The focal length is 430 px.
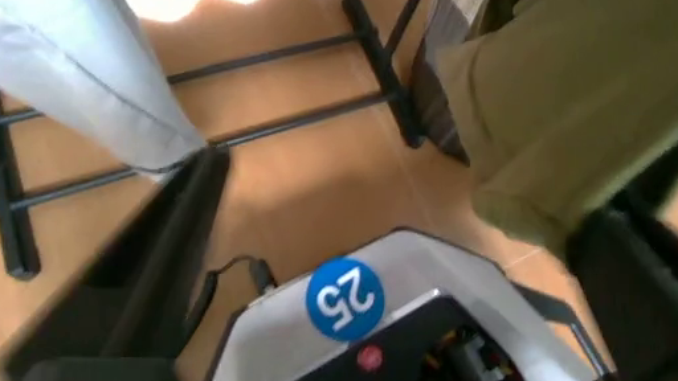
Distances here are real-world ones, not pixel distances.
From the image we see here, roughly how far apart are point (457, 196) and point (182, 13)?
661 mm

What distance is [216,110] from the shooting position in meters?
0.804

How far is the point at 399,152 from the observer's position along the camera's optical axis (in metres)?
0.906

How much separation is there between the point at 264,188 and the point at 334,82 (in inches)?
10.13

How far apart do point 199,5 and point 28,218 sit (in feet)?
1.607

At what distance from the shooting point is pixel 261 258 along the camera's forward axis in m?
0.799

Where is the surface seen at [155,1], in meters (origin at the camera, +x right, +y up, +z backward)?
(-0.351, 0.363, -0.813)

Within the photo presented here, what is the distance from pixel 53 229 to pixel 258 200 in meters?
0.340

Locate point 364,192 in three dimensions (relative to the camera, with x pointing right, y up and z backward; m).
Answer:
(0.053, -0.003, -0.870)

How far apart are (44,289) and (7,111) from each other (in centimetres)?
30.8

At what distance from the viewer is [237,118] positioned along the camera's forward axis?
80.9cm

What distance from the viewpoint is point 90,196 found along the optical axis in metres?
0.740

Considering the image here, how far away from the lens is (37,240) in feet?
2.352

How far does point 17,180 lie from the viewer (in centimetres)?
72.0

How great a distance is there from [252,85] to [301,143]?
14.7 centimetres

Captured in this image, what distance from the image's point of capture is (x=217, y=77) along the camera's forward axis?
81.8 cm

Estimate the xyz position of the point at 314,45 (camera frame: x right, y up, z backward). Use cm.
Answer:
(-4.9, 29.7, -86.7)

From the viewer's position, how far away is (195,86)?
0.807 meters
